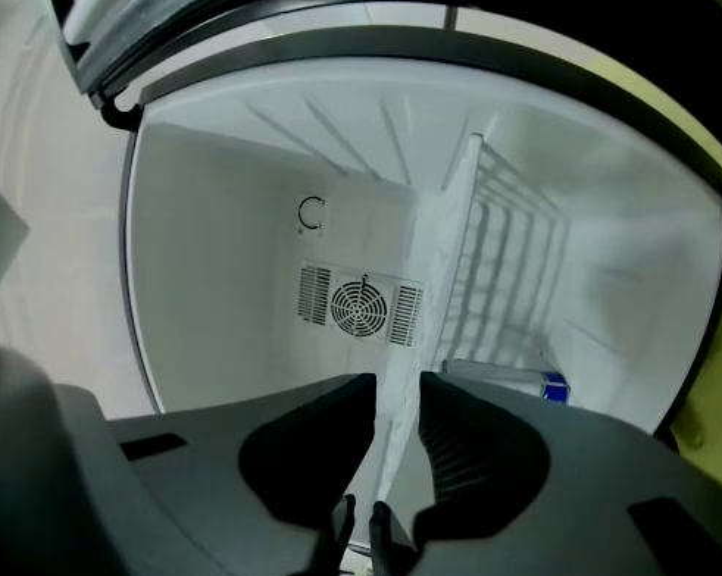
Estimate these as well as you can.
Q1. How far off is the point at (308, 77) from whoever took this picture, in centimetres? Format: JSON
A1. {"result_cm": 7.3}

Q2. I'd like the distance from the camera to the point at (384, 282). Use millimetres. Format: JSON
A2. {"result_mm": 298}

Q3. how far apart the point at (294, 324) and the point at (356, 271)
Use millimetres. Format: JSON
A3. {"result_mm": 140}

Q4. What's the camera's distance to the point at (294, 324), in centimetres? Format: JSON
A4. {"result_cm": 35.9}

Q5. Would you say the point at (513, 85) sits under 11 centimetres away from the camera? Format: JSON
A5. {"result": true}

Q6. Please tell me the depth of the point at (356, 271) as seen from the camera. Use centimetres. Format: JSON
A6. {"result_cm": 30.7}

